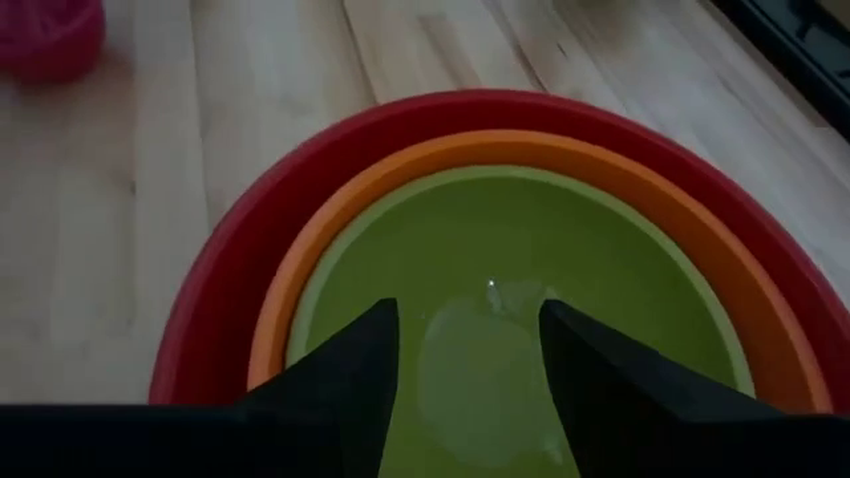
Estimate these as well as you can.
Operator: If the red bowl located at (x=218, y=266) were pushed sideways toward the image's middle, would it go right or left?
Robot: Right.
Operator: Turning the camera which way, right or left, would succeed in moving the red bowl located at (x=218, y=266) toward the centre of the frame?
Robot: Left.
